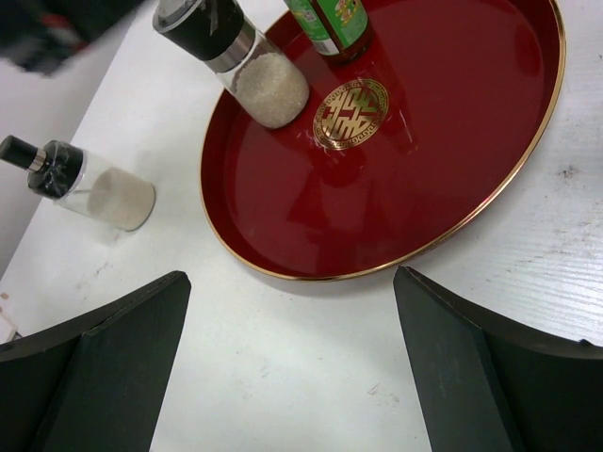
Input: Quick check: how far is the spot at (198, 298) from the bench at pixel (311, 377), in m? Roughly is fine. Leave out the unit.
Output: 0.14
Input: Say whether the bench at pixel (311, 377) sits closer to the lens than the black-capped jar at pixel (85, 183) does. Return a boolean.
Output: True
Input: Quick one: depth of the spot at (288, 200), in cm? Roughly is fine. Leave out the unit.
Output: 31
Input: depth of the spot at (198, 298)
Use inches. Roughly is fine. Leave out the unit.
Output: 13
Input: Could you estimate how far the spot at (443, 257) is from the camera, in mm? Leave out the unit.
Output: 233
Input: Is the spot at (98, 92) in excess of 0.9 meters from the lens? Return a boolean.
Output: False
